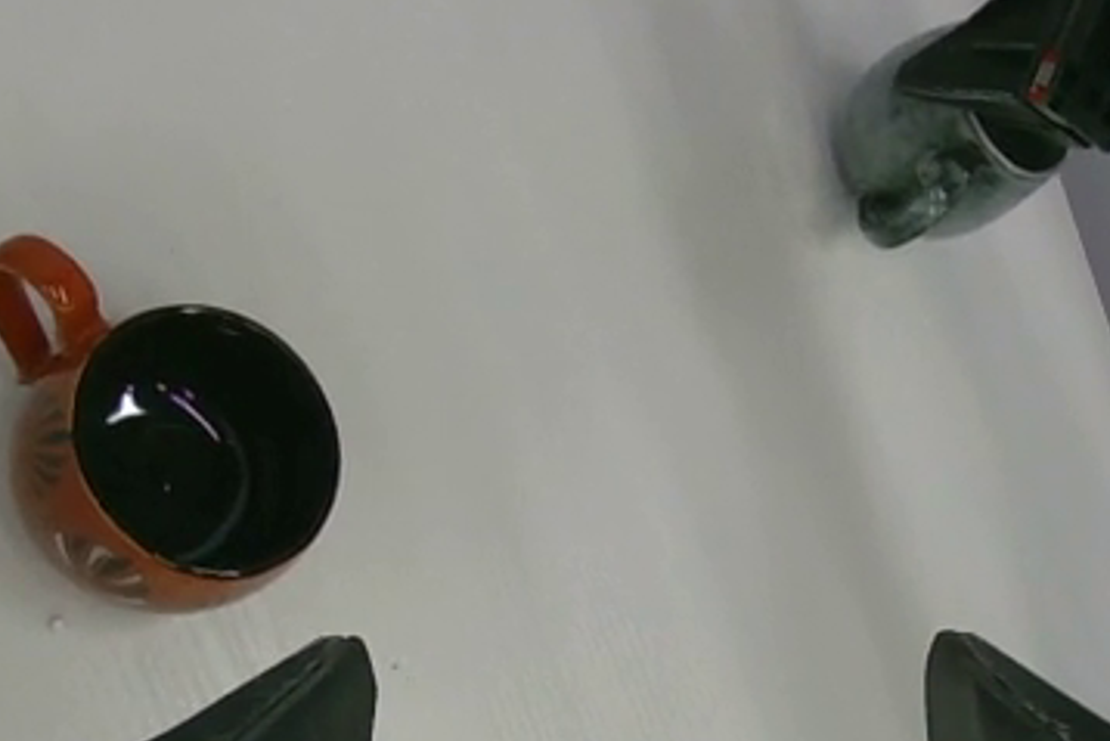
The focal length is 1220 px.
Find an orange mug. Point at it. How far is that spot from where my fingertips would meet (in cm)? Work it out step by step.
Where the fingertips would meet: pixel (643, 666), depth ≈ 14.9 cm
Orange mug: pixel (175, 438), depth ≈ 34.8 cm
Ahead = object depth − fingertip depth = 34.8 − 14.9 = 19.9 cm
Right of the fingertips ≈ -13.4 cm
Down from the fingertips ≈ -4.0 cm
Straight-line distance = √(ahead² + right² + down²) = √(19.9² + (-13.4)² + (-4.0)²) = 24.3 cm
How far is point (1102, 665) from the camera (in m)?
0.682
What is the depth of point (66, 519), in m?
0.301
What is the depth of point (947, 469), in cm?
61.9
